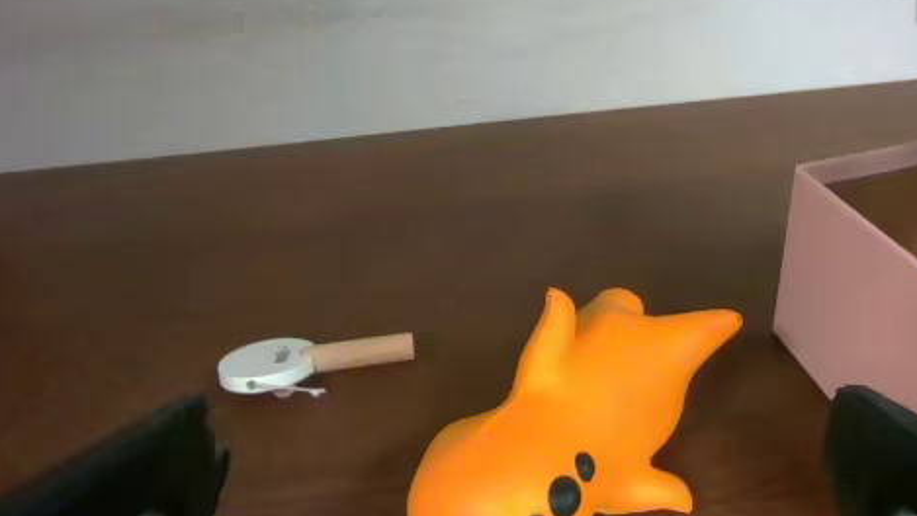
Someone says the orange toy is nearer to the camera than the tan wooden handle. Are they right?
yes
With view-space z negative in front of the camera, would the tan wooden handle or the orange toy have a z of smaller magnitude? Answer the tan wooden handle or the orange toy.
the orange toy
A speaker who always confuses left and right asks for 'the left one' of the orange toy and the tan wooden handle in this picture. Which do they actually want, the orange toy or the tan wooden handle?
the orange toy
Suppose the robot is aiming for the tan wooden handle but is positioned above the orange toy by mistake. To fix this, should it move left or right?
left
